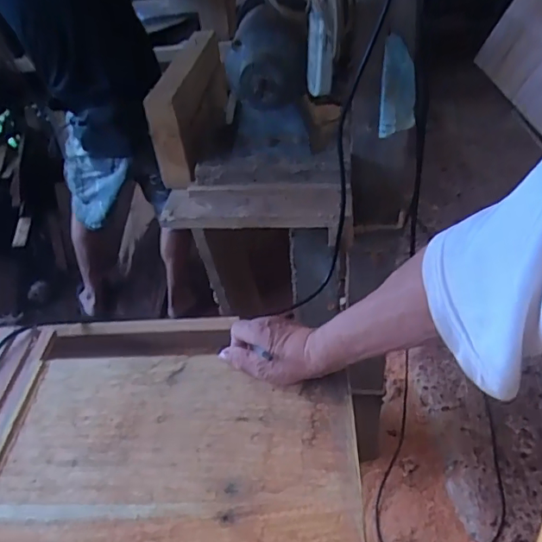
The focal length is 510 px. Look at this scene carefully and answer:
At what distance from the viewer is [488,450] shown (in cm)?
133.9

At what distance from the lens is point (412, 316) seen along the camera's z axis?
47.3cm

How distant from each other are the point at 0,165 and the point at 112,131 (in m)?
1.17

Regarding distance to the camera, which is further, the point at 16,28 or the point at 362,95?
the point at 16,28

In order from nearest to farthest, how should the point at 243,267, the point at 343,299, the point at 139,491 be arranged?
the point at 139,491 < the point at 343,299 < the point at 243,267

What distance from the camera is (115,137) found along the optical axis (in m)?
1.42

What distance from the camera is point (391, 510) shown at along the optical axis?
1310 mm

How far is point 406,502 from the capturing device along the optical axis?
131.8cm

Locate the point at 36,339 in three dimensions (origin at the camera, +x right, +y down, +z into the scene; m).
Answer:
(-0.319, 0.093, 0.700)

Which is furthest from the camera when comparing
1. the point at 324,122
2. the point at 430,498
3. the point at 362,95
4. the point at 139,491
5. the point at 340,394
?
the point at 430,498

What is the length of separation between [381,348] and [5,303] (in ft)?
5.87

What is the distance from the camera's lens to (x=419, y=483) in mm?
1336

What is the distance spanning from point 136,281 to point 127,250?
0.434ft

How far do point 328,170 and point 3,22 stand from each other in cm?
120.1

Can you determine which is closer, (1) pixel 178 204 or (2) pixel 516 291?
(2) pixel 516 291

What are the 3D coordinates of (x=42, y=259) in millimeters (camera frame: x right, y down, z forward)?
(-925, -47, 2081)

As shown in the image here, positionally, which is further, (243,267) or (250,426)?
(243,267)

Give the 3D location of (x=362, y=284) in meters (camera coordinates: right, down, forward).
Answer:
(0.185, 0.027, 1.046)

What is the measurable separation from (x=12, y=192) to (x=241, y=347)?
1951mm

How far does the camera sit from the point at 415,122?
2.635 ft

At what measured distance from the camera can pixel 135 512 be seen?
1.669 ft

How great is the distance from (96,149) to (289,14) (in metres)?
0.96

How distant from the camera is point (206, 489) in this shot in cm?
51.9
